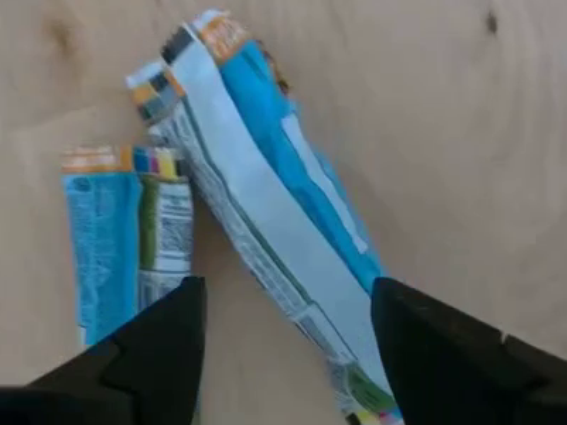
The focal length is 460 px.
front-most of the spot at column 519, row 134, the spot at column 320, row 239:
the spot at column 320, row 239
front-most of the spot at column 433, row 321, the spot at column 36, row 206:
the spot at column 433, row 321
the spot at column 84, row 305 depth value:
0.13 m
